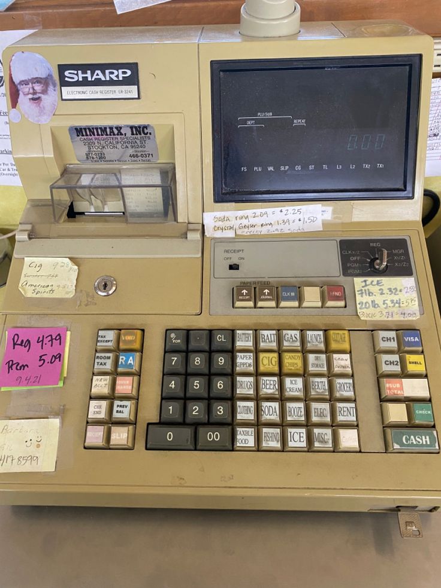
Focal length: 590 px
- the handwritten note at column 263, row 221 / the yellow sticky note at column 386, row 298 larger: the handwritten note
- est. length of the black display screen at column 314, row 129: 18.4 centimeters
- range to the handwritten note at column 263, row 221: 55.6 centimeters
